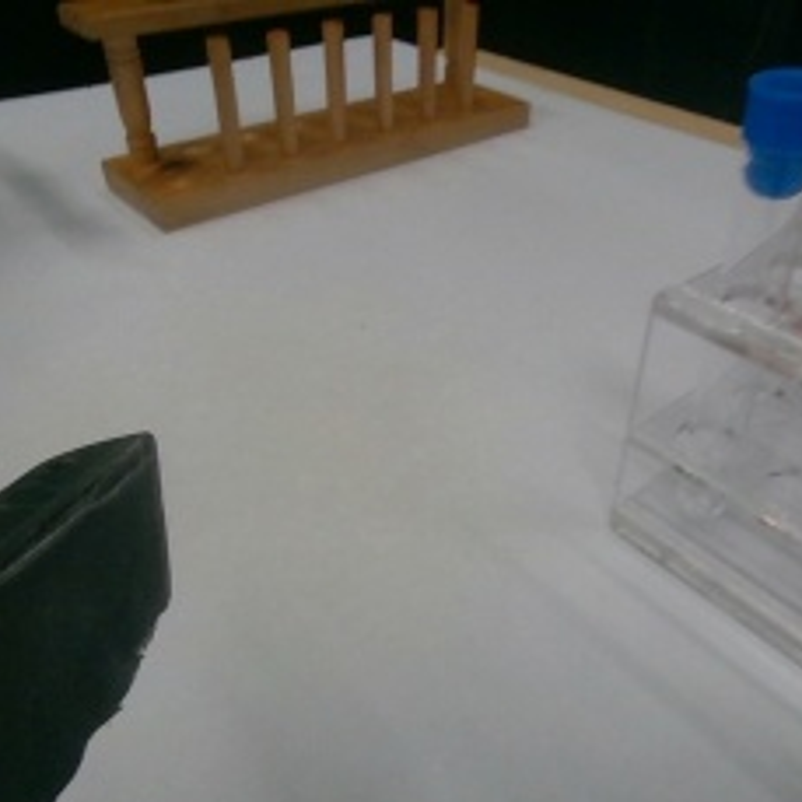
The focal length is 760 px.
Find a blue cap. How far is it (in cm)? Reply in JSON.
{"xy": [796, 96], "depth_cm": 13.1}
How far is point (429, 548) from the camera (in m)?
0.202
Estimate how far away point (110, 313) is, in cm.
29.1
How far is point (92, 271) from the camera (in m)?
0.317
